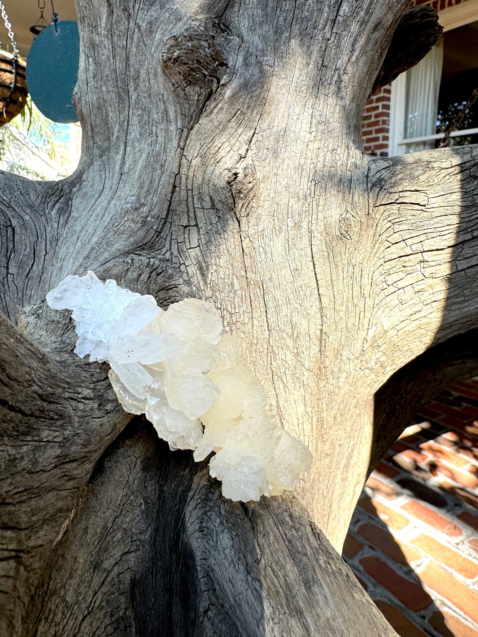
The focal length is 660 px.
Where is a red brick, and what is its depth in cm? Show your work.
Pixel: (396, 584)
Edges: (361, 558), (427, 607)
Size in pixels = √((427 - 361)² + (607 - 558)²) = 82 px
Real size ≈ 17.0 cm
Depth = focal length · real size / size in pixels = 660 · 17.0 / 82 = 136.8 cm
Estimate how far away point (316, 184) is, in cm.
89.9
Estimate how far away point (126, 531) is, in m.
0.738
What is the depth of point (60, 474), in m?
0.678
